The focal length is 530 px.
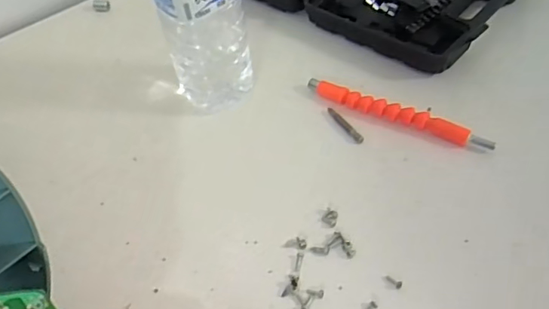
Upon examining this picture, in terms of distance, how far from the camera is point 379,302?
0.355 meters

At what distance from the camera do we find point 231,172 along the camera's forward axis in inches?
17.36

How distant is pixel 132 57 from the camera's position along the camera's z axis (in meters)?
0.549

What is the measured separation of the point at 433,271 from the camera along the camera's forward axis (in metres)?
0.368

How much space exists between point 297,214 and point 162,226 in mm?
105

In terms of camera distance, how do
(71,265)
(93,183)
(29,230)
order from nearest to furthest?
(29,230)
(71,265)
(93,183)

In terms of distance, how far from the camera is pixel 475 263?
37.2 cm

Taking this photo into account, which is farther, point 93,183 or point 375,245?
point 93,183

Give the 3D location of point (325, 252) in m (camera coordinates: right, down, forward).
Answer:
(0.037, 0.071, 0.384)

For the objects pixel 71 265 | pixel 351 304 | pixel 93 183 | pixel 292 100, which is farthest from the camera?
pixel 292 100

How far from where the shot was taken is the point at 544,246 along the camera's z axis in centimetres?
37.4

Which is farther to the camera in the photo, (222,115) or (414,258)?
(222,115)

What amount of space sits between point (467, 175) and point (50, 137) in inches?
14.15

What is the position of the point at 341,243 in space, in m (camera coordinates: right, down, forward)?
(0.049, 0.064, 0.387)

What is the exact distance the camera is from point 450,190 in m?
0.411

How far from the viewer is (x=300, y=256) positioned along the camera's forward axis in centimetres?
38.4

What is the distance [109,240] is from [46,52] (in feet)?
0.858

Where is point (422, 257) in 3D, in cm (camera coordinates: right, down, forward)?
(10.4, 7.3, 37.5)

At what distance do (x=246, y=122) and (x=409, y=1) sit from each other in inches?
8.50

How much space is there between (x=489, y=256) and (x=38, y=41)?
49.8 cm

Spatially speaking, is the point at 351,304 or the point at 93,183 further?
the point at 93,183

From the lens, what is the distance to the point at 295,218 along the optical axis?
0.406 metres

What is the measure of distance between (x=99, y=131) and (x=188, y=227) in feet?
0.456
